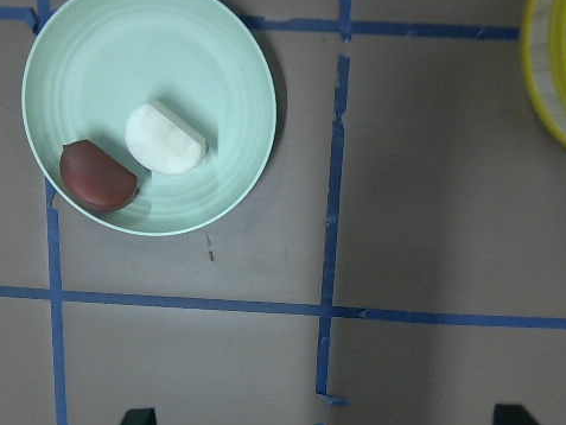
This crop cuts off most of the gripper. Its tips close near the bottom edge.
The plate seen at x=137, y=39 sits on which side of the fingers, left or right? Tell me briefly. Left.
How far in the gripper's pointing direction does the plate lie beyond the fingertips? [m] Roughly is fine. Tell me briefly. Estimated 0.30 meters.
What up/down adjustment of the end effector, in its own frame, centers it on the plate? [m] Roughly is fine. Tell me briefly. Moving 0.17 meters up aligns it.
